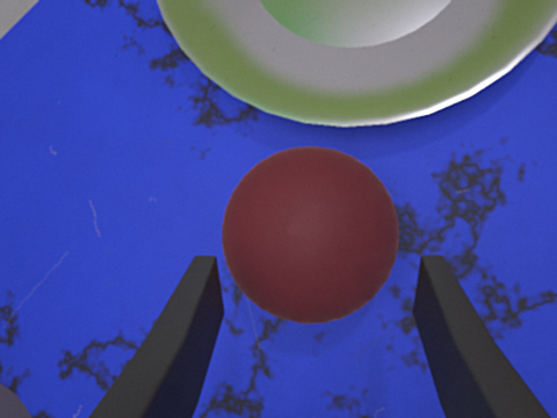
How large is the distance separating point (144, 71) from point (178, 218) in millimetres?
69

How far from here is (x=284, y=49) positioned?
0.161 m

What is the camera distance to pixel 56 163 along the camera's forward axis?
19.1 centimetres

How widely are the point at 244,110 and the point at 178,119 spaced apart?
1.17 inches

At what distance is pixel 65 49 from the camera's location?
0.196m

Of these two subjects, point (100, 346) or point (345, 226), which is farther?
point (100, 346)

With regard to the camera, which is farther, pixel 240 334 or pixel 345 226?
pixel 240 334

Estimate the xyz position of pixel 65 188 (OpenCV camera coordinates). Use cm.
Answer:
(-9.4, -0.9, 18.8)

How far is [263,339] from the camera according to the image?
0.526 ft

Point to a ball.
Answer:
(310,235)

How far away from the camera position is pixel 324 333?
0.508 feet

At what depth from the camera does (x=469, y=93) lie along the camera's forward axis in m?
0.132

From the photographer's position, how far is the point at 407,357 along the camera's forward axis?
146mm

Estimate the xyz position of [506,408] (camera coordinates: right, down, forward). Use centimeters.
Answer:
(3.2, 2.8, 5.4)

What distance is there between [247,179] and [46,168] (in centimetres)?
12.0

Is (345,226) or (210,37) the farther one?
(210,37)

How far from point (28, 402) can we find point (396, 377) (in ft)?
0.510

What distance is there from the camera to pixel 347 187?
108mm
